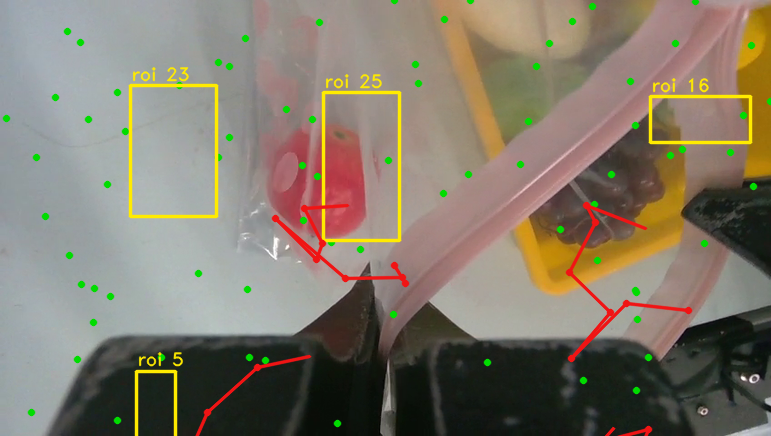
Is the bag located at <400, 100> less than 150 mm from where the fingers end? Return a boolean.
False
